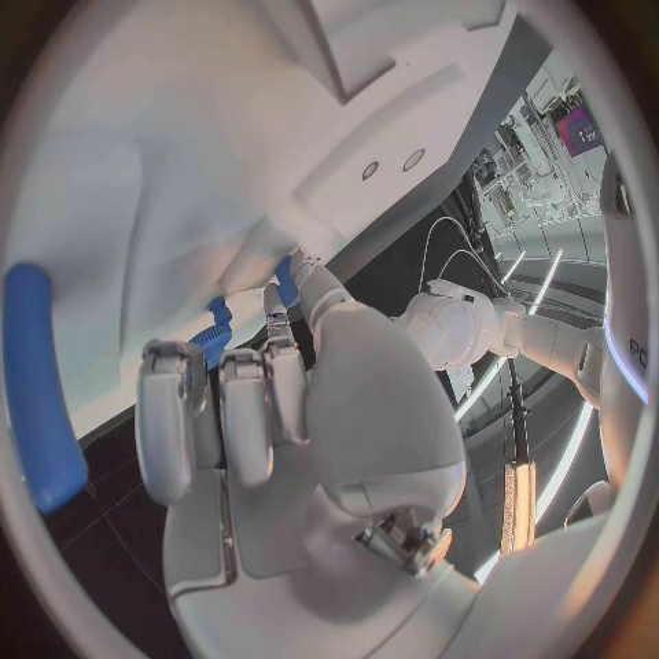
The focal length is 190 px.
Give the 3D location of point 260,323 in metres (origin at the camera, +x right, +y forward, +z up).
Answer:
(-0.103, 0.292, 0.007)

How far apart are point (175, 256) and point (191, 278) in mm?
22

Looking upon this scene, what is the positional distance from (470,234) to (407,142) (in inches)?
26.49

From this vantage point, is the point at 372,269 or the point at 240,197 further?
the point at 372,269

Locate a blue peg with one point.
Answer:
[43, 385]

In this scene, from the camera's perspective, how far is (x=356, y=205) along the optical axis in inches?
5.39

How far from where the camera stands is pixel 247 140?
49 mm

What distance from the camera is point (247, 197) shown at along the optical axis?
0.236ft

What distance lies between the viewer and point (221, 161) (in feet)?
0.161

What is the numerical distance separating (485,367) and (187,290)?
5.447ft

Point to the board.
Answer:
(151, 153)

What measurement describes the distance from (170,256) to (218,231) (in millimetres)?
25

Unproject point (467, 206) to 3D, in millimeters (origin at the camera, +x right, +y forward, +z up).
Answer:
(537, 509, 363)

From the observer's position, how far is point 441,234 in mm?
591

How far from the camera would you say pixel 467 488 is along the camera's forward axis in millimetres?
1526

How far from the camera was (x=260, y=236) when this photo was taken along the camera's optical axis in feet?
0.330

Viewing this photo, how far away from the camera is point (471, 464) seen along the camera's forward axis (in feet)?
6.269

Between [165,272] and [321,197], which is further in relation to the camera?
[321,197]

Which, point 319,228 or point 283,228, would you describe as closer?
point 283,228
